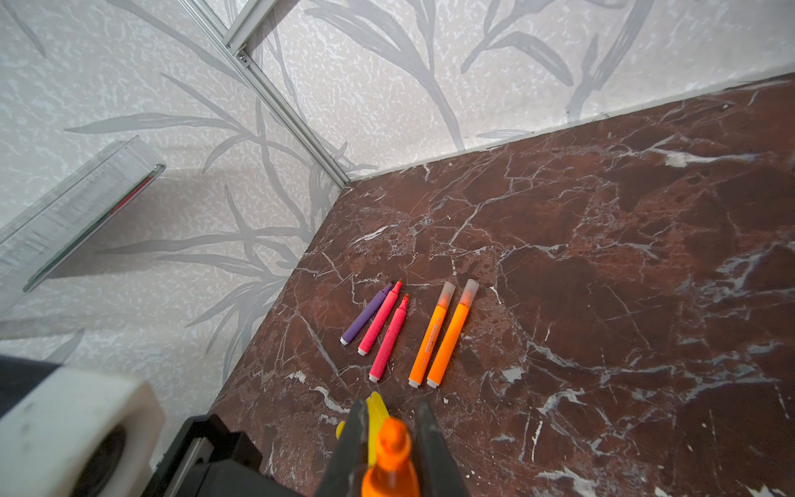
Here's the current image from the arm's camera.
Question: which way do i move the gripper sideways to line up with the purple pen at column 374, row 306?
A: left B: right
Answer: A

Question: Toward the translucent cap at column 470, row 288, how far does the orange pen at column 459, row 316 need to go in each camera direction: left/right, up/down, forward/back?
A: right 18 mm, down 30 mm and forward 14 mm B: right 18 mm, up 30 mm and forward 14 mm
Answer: B

